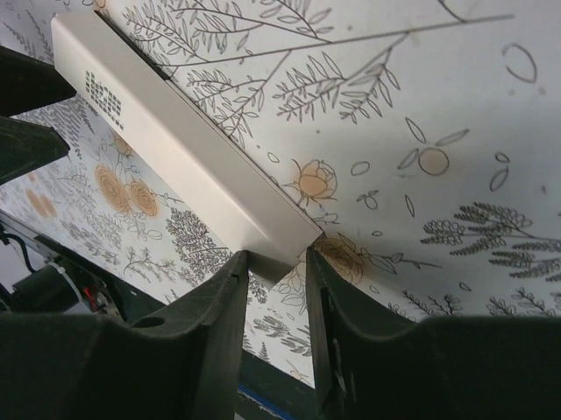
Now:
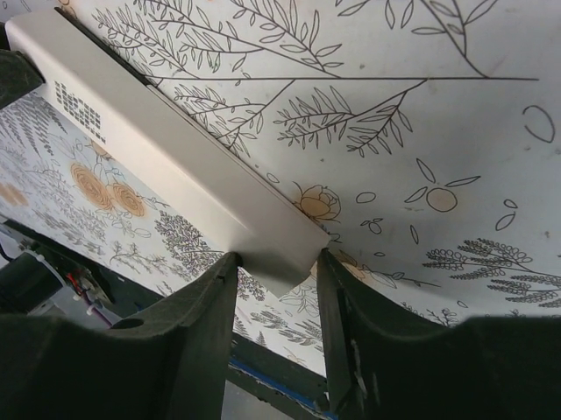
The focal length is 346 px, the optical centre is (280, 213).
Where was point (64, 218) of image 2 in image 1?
[86, 226]
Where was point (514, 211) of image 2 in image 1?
[506, 166]
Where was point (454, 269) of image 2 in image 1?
[453, 244]
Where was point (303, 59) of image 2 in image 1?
[298, 28]
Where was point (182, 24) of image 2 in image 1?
[195, 11]
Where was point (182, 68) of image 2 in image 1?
[194, 53]
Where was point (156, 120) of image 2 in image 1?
[167, 100]
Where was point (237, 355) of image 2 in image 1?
[240, 377]
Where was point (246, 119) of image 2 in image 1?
[249, 97]
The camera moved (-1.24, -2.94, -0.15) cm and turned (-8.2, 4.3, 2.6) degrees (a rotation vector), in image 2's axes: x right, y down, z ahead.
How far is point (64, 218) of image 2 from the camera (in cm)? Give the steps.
Same point in image 1: (86, 226)
Lens distortion: small
With the camera's turn undone = (86, 226) rotated by (8.2, -4.3, -2.6) degrees = (49, 186)
Shift in y = 186 - 218 = -32 px
Pixels from centre = 186 - 213 = -27 px
Depth = (focal length * move down - pixels from centre * move ahead) / shift = (346 * (-2.94) - (-27) * (-0.15)) / (-32) = (-1017.24 - 4.05) / (-32) = -1021.29 / (-32) = 31.9 cm
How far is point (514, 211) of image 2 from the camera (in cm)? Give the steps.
Same point in image 1: (506, 166)
Lens distortion: small
With the camera's turn undone = (506, 166) rotated by (8.2, -4.3, -2.6) degrees = (474, 108)
Shift in y = 108 - 211 = -103 px
Pixels from centre = 108 - 213 = -105 px
Depth = (focal length * move down - pixels from centre * move ahead) / shift = (346 * (-2.94) - (-105) * (-0.15)) / (-103) = (-1017.24 - 15.75) / (-103) = -1032.99 / (-103) = 10.0 cm
